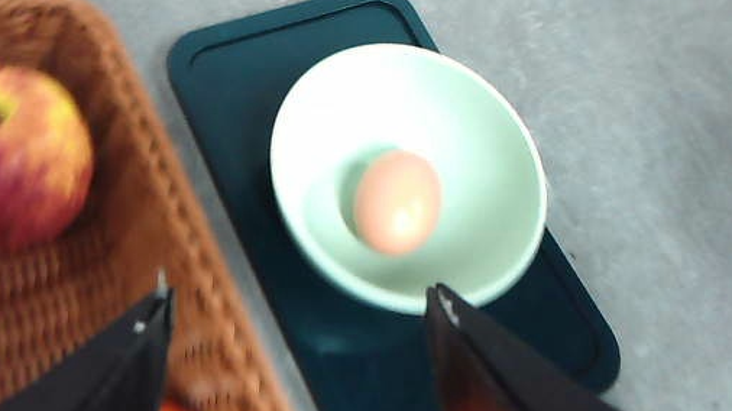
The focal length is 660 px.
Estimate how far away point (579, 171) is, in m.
0.413
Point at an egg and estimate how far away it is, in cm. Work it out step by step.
Pixel: (398, 193)
Edges: (397, 151), (397, 253)
Span in pixels = 253 − 151 = 102 px
Physical span ≈ 5.7 cm
Depth = focal length × physical span ÷ span in pixels = 660 × 5.7 ÷ 102 = 36.9 cm
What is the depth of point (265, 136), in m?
0.368
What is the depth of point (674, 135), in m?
0.444
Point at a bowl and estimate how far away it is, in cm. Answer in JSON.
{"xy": [376, 99], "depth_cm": 35.6}
